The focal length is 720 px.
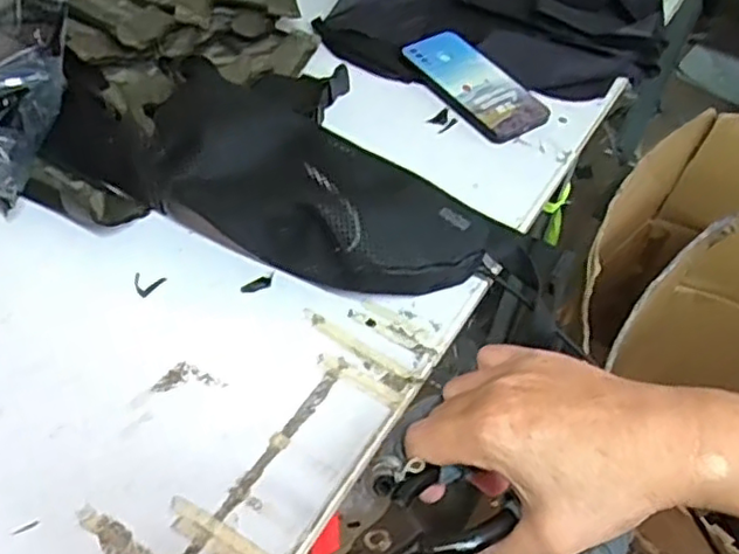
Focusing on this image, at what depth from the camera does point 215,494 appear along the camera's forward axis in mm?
459

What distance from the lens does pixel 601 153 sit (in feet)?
4.022

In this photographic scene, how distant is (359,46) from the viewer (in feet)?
2.514

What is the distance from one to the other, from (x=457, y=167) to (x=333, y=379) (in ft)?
0.871

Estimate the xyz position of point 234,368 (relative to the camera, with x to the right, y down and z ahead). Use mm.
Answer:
(-97, 66, 519)

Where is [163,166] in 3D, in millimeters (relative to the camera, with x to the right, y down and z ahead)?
(-161, -86, 564)

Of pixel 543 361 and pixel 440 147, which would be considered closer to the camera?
pixel 543 361

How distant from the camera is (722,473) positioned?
0.971 ft

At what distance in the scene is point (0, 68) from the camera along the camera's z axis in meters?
0.550

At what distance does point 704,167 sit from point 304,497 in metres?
1.006

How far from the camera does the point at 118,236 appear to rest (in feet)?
1.923

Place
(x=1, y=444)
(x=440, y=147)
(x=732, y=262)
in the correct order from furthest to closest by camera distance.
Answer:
(x=732, y=262)
(x=440, y=147)
(x=1, y=444)

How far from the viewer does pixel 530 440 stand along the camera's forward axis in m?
0.319

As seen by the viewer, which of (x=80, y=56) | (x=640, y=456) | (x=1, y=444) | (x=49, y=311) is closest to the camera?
(x=640, y=456)

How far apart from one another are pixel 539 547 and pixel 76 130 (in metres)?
0.502

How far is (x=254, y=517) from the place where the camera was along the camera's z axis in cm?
45.3

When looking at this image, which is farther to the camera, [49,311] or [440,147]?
[440,147]

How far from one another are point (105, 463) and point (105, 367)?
73mm

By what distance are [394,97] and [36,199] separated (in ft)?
1.139

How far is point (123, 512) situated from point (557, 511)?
273 millimetres

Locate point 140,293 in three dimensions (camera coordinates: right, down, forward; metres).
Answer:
(-0.174, 0.013, 0.553)

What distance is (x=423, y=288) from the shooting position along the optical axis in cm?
54.2

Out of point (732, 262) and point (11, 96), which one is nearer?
point (11, 96)
